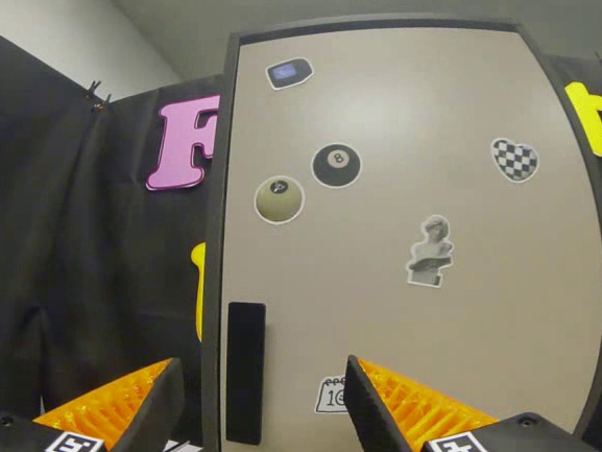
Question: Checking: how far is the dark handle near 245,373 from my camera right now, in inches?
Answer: The camera is 9.8 in from the dark handle near 245,373.

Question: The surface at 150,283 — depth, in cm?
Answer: 72.2 cm.

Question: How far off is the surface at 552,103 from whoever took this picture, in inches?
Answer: It's 10.1 in away.

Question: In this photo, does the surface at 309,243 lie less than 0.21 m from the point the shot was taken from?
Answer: no

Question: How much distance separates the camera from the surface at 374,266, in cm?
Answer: It's 26.1 cm away.

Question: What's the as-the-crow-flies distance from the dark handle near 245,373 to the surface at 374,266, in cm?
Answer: It comes to 14.1 cm.

